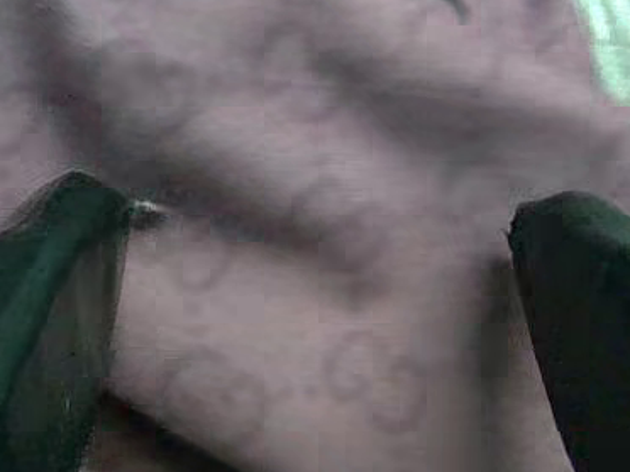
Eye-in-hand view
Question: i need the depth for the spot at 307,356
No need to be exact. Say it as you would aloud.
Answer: four inches

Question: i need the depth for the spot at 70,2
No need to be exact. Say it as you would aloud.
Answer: four inches

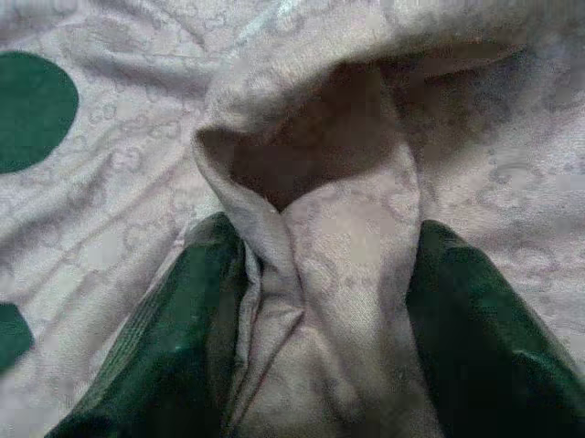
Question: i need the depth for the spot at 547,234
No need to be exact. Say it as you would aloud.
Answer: four inches

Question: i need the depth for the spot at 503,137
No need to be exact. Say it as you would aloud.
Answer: four inches

